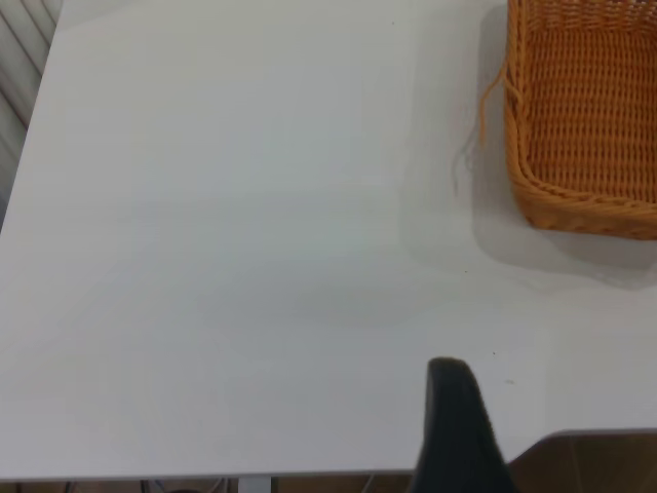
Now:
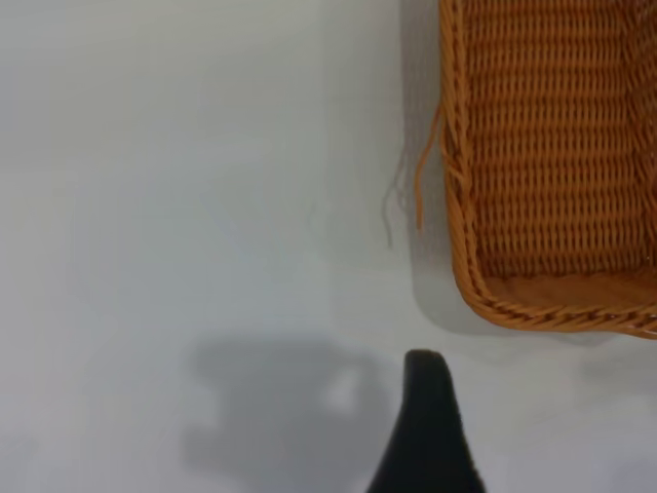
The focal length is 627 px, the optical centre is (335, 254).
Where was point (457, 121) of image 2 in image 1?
[517, 64]
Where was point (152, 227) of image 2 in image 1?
[266, 154]
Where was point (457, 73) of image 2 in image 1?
[519, 42]
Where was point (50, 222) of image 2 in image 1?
[191, 141]
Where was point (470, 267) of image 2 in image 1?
[520, 161]
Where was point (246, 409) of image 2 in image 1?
[318, 294]
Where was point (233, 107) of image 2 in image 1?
[342, 82]
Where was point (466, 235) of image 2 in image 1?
[519, 142]
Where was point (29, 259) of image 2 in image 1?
[169, 164]
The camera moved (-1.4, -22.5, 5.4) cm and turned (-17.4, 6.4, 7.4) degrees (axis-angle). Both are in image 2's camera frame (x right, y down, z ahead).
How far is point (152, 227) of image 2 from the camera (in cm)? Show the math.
In image 1: (266, 154)
Lens distortion: small
Corrected for the turn = (266, 154) rotated by (17.4, -6.4, -7.4) degrees = (155, -46)
Disparity in y = -46 − 227 = -273 px
Pixels from centre = -46 − 254 = -300 px
Depth = (focal length × move down − pixels from centre × move ahead) / disparity = (627 × (-22.5) − (-300) × 5.4) / (-273) = (-14107.5 − (-1620)) / (-273) = -12487.5 / (-273) = 45.7 cm
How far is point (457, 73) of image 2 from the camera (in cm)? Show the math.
In image 1: (519, 42)
Lens distortion: small
Corrected for the turn = (519, 42) rotated by (17.4, -6.4, -7.4) degrees = (424, -215)
Disparity in y = -215 − 73 = -288 px
Pixels from centre = -215 − 254 = -469 px
Depth = (focal length × move down − pixels from centre × move ahead) / disparity = (627 × (-22.5) − (-469) × 5.4) / (-288) = (-14107.5 − (-2532.6)) / (-288) = -11574.9 / (-288) = 40.2 cm
